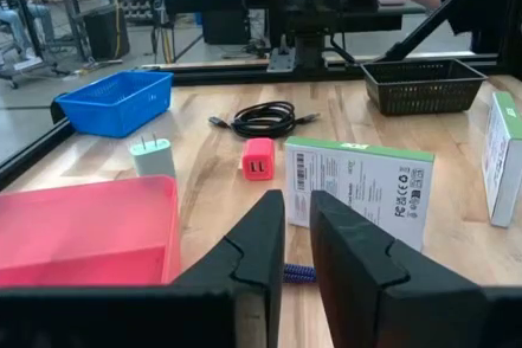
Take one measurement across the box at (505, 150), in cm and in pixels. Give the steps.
Real size: about 11.3 cm
Opposite edges: (495, 225), (513, 103)
Size in pixels = sqrt((513 - 495)^2 + (225 - 103)^2) = 123 px
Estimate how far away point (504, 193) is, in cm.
32.4
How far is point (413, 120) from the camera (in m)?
0.551
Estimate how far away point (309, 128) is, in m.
0.558
